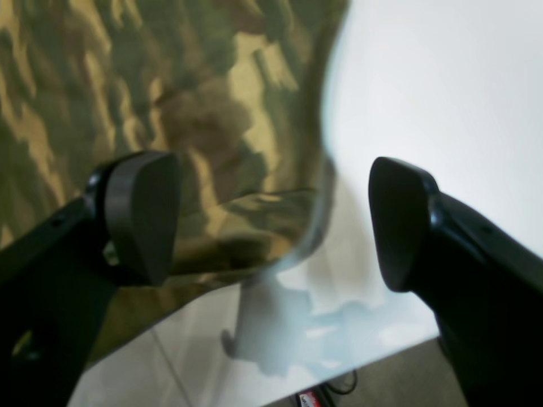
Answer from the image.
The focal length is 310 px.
Question: From this vantage point, how far off is the surface at x=539, y=130? Give it in cm.
Answer: Estimated at 15.2 centimeters.

Question: How far off is the surface at x=119, y=304 from whoever took this picture? Give it in cm.
Answer: About 19.7 centimeters.

Question: What distance separates the surface at x=212, y=76 from the camera? Give it in cm.
Answer: That's 18.0 centimeters.

Question: Estimate, in the real 3D scene, the distance from the surface at x=483, y=165 to the surface at x=244, y=276. Give it in cm.
Answer: It comes to 14.1 centimeters.

